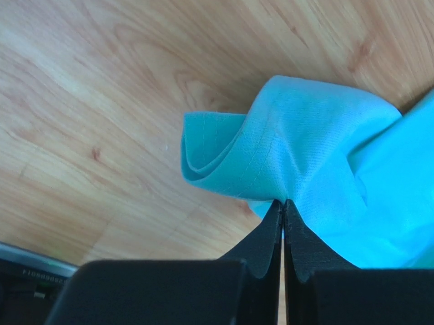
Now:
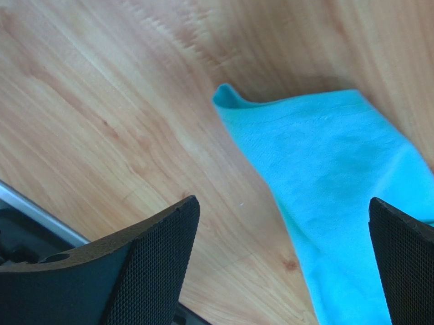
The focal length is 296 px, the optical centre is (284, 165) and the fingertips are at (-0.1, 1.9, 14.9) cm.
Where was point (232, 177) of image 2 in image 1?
[142, 116]
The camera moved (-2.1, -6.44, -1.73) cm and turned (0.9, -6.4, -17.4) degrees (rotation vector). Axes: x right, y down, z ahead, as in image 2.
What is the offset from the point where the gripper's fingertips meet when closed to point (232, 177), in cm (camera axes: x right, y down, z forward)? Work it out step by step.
In image 1: (142, 116)
Lens distortion: small
With the camera's turn undone = (142, 116) rotated by (-0.9, 6.4, 17.4) degrees = (200, 89)
Shift in y = 89 − 177 = -88 px
Pixels from centre = 89 − 165 = -76 px
Depth = (focal length × move down − pixels from centre × move ahead) ÷ shift = (296 × (-6.44) − (-76) × (-1.73)) ÷ (-88) = (-1906.24 − 131.48) ÷ (-88) = -2037.72 ÷ (-88) = 23.2 cm
Right of the camera = (x − centre x) × depth ÷ focal length = (232 − 284) × 23.2 ÷ 296 = -4.1 cm
Down from the camera = (y − centre y) × depth ÷ focal length = (177 − 165) × 23.2 ÷ 296 = 0.9 cm
Offset = (right, down, depth) − fingertips = (-4.1, 0.9, 23.2) − (-0.1, 1.9, 14.9) = (-4.0, -1.0, 8.3) cm
Between the fingers? no
